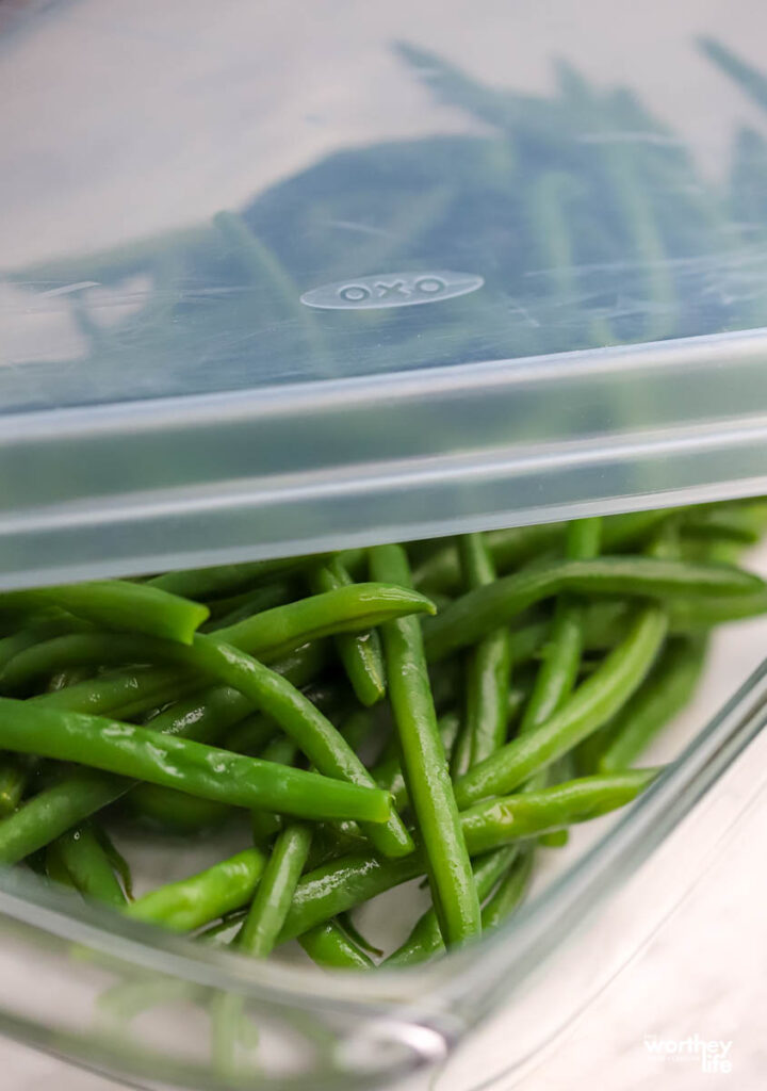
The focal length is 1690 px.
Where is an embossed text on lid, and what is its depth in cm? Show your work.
Pixel: (391, 289)
Edges: (302, 300), (483, 280)
Apparent size = √((483 - 302)² + (300 - 280)²) = 182 px
Actual size ≈ 3.2 cm
Distance from the camera = focal length · actual size / apparent size = 1690 · 3.2 / 182 = 29.7 cm
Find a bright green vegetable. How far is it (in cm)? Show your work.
Pixel: (426, 762)
Edges: (380, 546), (462, 942)
Apparent size = √((462 - 380)² + (942 - 546)²) = 404 px
Actual size ≈ 6.5 cm
Distance from the camera = focal length · actual size / apparent size = 1690 · 6.5 / 404 = 27.2 cm
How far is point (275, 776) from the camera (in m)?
0.265
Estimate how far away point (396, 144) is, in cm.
33.4
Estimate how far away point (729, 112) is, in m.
0.341
